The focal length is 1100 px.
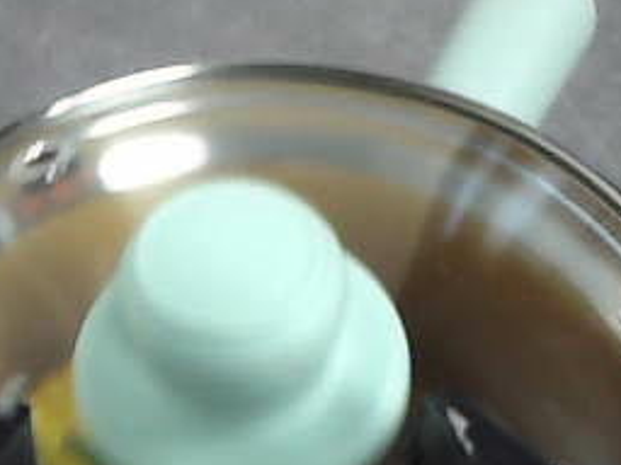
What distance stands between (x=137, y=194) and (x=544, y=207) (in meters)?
0.076

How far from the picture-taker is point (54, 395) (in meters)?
0.167

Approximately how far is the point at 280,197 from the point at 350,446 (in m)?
0.035

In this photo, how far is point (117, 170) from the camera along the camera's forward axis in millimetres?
209

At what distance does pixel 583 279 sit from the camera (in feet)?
0.662

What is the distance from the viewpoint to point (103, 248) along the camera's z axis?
0.682 feet

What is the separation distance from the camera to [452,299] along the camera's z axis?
0.213 meters

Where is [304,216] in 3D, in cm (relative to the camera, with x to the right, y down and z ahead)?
(-0.1, -0.2, 15.0)

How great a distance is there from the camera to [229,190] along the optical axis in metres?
0.153

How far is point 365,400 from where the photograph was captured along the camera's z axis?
0.507 ft

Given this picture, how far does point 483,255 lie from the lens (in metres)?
0.211

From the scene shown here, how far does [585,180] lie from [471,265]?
0.026 metres

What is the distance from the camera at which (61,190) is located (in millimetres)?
205

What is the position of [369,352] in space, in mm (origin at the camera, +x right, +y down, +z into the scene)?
(8, 17, 157)

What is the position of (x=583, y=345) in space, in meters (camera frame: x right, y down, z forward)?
(0.048, 0.020, 0.201)

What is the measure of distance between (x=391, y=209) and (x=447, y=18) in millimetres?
248

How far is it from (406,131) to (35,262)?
0.249 ft

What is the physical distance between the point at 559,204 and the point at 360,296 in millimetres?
62
